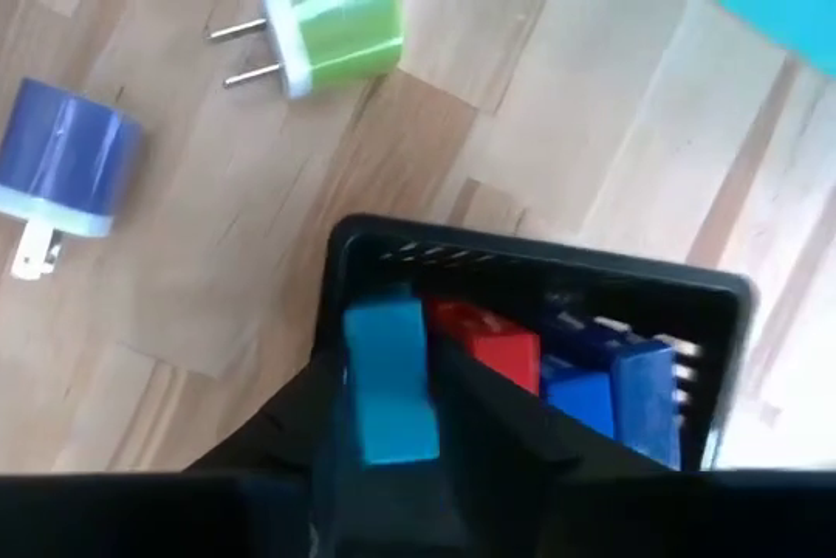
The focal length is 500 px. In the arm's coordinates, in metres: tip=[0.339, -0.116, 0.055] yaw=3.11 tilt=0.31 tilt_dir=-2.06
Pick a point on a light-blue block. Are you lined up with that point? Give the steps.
Light-blue block: at (383, 323)
Spot straight below the gripper: (399, 364)
Gap right in the picture ≈ -0.004 m
Gap up in the picture ≈ 0.010 m
Picture right, in the arm's axes = (cos(yaw), sin(yaw)) = (cos(3.11), sin(3.11)) = (-1.000, 0.032)
Picture up, in the arm's axes = (-sin(yaw), cos(yaw)) = (-0.032, -1.000)
Move = gap right * picture right + gap up * picture up = -0.004 * (-1.000, 0.032) + 0.010 * (-0.032, -1.000) = (0.004, -0.010) m
New position = tip + move = (0.339, -0.116) + (0.004, -0.010) = (0.343, -0.126) m
Distance to move = sqrt(0.004^2 + (-0.010)^2) = 0.011 m
Lined up (within 0.02 m)? 0.011 < 0.02, so yes
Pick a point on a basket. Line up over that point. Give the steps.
Basket: at (683, 304)
Spot straight below the gripper: (399, 364)
Gap right in the picture ≈ 0.083 m
Gap up in the picture ≈ 0.010 m
Picture right, in the arm's axes = (cos(yaw), sin(yaw)) = (cos(3.11), sin(3.11)) = (-1.000, 0.032)
Picture up, in the arm's axes = (-sin(yaw), cos(yaw)) = (-0.032, -1.000)
Move = gap right * picture right + gap up * picture up = 0.083 * (-1.000, 0.032) + 0.010 * (-0.032, -1.000) = (-0.083, -0.007) m
New position = tip + move = (0.339, -0.116) + (-0.083, -0.007) = (0.256, -0.123) m
Distance to move = sqrt((-0.083)^2 + (-0.007)^2) = 0.083 m
Lined up already (within 0.02 m)? 0.083 >= 0.02, so no
